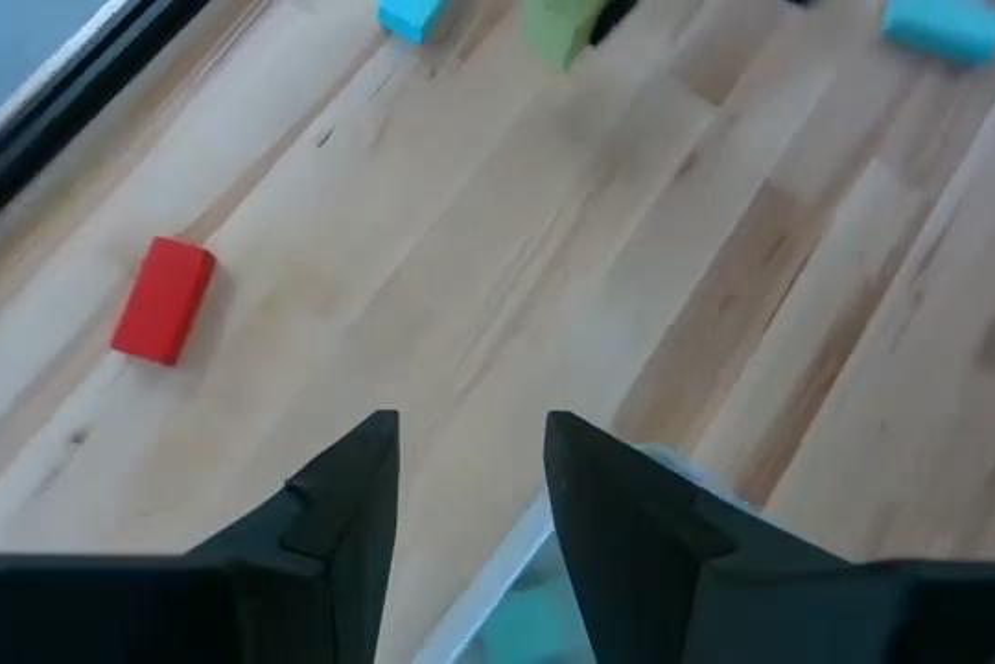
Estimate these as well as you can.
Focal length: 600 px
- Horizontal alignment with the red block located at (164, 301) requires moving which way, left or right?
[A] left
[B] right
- A
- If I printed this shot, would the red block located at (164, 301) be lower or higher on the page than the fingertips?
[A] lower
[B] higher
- B
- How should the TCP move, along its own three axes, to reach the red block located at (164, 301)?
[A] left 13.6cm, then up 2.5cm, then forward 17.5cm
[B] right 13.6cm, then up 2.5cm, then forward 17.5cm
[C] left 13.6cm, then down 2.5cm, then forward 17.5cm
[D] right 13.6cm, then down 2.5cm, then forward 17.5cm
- C
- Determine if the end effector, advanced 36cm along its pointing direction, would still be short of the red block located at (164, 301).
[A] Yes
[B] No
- B
